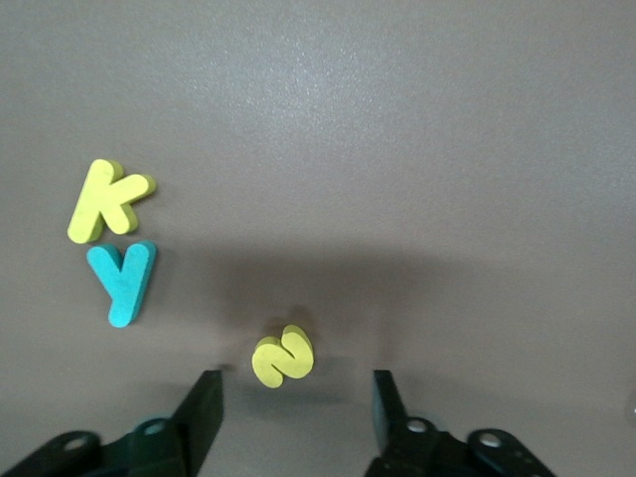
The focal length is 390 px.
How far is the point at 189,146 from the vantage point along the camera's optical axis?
5.80 inches

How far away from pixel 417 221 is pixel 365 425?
0.300 ft

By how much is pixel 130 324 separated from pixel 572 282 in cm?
18.4

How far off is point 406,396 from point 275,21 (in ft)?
0.522

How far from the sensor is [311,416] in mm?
165

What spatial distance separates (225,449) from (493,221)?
14.9 cm

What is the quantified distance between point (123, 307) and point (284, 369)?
6.8 cm

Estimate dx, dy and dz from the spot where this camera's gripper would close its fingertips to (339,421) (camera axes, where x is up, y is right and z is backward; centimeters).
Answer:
(-1.5, 1.8, -0.2)

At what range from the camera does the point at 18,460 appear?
164 mm

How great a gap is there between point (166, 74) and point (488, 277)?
150 millimetres

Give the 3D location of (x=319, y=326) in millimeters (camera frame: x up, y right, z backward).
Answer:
(-35, -1, -159)

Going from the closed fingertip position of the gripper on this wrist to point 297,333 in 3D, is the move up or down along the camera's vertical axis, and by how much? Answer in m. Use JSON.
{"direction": "up", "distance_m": 0.026}

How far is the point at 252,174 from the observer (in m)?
0.149

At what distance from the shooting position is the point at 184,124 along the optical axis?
14.6 cm

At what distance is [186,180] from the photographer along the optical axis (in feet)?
0.489

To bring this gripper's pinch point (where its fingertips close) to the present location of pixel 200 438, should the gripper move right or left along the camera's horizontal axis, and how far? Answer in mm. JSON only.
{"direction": "left", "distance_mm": 30}

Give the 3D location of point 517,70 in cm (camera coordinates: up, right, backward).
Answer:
(6.6, 7.5, -14.6)

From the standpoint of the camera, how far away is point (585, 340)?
0.538 feet

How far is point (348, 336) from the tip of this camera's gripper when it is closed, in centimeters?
3.2

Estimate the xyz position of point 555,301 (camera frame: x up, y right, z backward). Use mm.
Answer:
(-25, 99, -161)

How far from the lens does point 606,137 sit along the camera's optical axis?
0.496 ft

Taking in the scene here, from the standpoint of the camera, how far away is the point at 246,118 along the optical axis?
0.480ft
